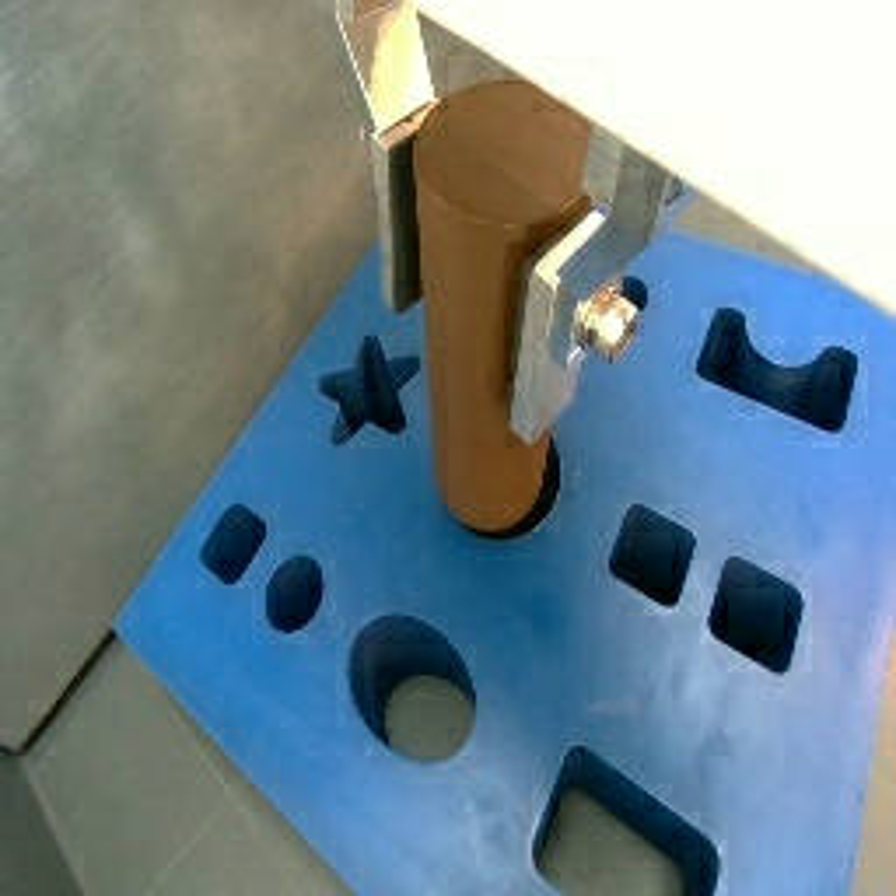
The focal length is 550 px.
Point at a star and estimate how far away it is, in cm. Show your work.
Position in the image: (365, 393)
Endpoints: (328, 395), (407, 379)
Span in the image = √((407 - 328)² + (395 - 379)²) = 81 px
Real span ≈ 3.7 cm
Distance from the camera = focal length × real span / span in the image = 550 × 3.7 / 81 = 25.1 cm
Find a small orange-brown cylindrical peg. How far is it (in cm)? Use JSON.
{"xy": [498, 166], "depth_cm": 12.7}
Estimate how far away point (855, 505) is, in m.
0.176
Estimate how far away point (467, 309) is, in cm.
13.8
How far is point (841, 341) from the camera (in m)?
0.204
